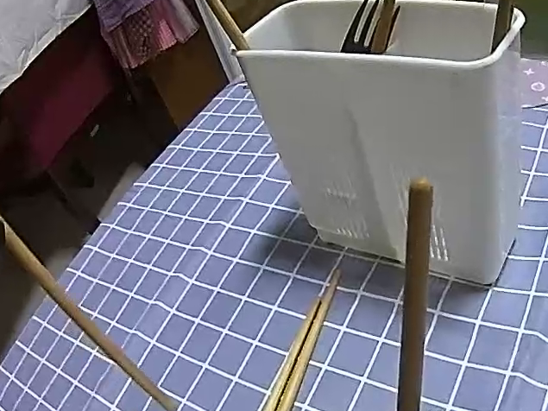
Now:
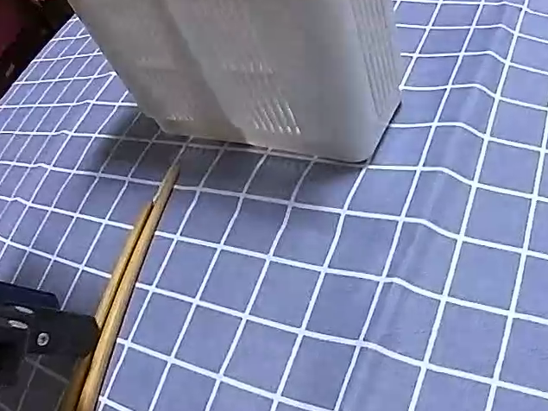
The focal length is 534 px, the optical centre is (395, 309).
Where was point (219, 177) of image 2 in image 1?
[374, 284]
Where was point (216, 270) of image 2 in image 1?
[379, 357]
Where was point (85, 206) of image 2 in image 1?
[252, 292]
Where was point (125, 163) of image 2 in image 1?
[287, 260]
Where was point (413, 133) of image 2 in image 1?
[526, 264]
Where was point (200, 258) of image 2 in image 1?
[365, 347]
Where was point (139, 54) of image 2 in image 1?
[327, 185]
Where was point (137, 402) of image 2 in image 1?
out of view
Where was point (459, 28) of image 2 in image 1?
out of view
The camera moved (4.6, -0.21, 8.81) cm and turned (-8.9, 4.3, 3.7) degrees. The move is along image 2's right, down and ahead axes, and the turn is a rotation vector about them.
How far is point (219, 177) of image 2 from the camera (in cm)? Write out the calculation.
In image 1: (374, 284)
Lens distortion: too large to triangulate
Depth by eye ≈ 24.7 cm
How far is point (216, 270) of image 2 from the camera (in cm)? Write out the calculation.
In image 1: (379, 357)
Lens distortion: too large to triangulate
Depth by eye ≈ 22.4 cm
